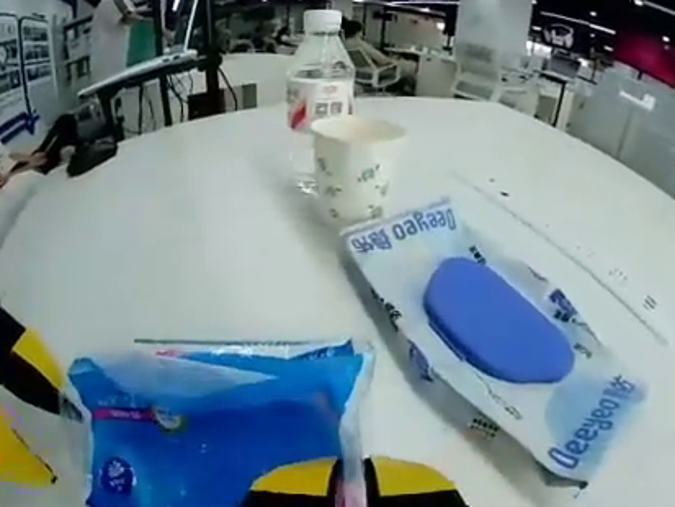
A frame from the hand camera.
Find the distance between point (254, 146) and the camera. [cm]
47.2 centimetres
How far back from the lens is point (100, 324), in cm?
20.1 centimetres
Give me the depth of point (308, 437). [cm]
11.9 centimetres
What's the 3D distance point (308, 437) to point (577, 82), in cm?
415.6 centimetres
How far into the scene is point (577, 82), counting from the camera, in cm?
272.3 centimetres
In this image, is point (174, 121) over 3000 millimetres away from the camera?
No
